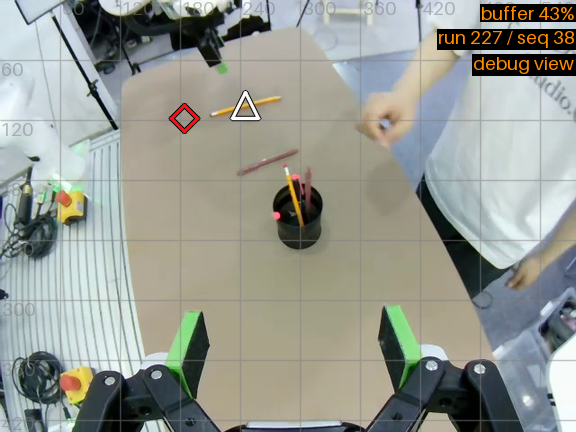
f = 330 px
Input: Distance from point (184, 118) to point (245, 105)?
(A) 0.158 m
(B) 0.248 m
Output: (A)
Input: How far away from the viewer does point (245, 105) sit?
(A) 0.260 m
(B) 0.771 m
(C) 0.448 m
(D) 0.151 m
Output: (B)
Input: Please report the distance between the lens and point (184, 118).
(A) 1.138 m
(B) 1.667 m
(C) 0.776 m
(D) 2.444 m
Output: (C)
